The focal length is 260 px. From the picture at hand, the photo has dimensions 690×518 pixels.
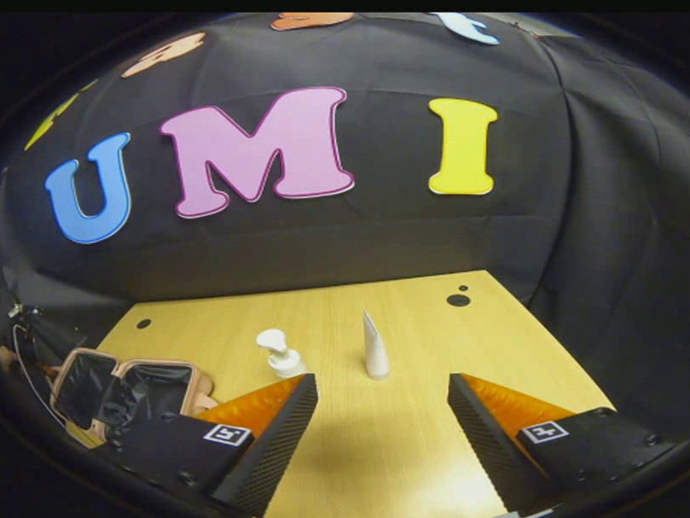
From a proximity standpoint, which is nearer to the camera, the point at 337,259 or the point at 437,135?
the point at 437,135

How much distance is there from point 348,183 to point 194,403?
493 millimetres

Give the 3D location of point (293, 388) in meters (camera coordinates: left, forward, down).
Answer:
(0.029, 0.118, 0.075)

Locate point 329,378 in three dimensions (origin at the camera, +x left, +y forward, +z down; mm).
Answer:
(30, 387, 222)

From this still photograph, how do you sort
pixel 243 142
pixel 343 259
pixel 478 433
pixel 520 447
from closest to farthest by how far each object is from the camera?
pixel 520 447
pixel 478 433
pixel 243 142
pixel 343 259

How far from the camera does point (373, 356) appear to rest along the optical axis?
33.6 centimetres

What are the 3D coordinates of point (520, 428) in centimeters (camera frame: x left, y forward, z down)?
(-6.4, 5.6, 6.9)

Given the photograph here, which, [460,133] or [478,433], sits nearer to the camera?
[478,433]

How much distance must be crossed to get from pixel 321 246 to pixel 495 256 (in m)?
0.428

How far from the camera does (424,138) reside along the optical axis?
16.39 inches

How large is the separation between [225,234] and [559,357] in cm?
74.2

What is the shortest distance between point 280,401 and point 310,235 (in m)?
0.463

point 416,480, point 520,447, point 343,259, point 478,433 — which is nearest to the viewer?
point 520,447

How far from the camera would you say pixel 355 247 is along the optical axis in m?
0.566

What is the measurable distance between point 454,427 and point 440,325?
0.817 ft

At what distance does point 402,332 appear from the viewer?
18.54 inches

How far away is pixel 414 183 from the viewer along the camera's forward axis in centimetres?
47.3

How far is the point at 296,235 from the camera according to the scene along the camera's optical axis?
1.774ft

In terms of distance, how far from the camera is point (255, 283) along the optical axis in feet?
2.016

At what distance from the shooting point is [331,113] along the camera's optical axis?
0.381m

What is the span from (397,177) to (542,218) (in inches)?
15.84

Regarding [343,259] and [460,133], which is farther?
[343,259]

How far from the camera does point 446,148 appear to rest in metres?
0.423
